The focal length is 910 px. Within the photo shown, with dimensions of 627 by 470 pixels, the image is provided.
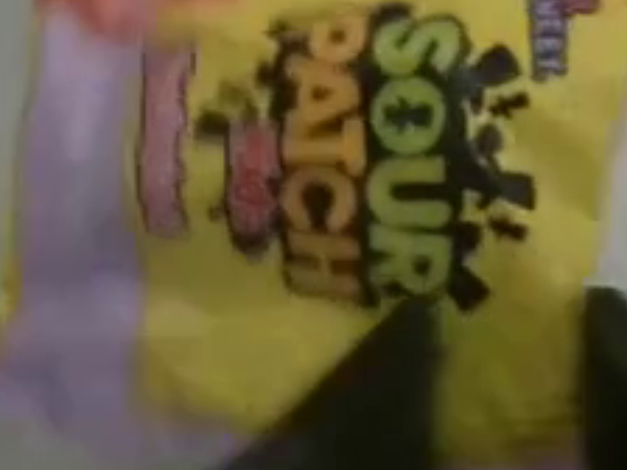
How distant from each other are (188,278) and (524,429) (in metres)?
0.038

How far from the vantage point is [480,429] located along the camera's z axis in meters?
0.091

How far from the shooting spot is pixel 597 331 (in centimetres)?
9.3

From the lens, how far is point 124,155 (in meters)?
0.100

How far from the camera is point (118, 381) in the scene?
0.100 meters

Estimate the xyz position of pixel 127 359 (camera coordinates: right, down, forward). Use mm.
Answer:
(-19, 13, 100)

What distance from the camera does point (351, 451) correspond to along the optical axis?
0.226 ft

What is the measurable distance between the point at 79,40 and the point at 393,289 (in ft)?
0.150

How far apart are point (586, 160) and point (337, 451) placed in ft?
0.127

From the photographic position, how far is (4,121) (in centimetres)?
12.4

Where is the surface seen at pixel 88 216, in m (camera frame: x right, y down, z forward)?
(-0.024, -0.002, 0.102)

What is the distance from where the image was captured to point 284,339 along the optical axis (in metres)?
0.095

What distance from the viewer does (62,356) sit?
4.04 inches

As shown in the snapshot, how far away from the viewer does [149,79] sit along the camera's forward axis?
0.330 ft

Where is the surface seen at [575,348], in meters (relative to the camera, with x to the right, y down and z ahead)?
(0.026, 0.011, 0.088)
